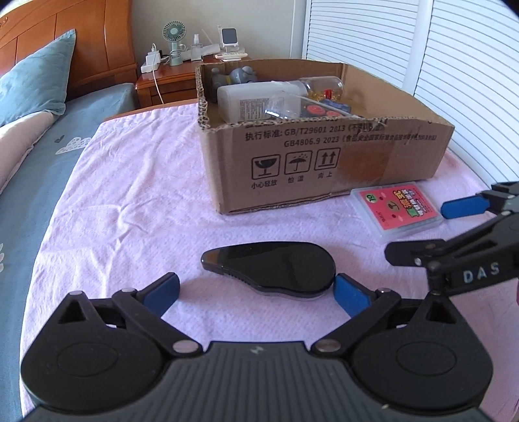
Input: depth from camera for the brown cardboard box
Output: 17.5 cm
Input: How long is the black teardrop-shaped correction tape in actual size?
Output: 8.6 cm
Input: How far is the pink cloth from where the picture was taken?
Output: 19.2 cm
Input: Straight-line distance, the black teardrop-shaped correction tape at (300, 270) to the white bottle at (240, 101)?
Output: 17.9 cm
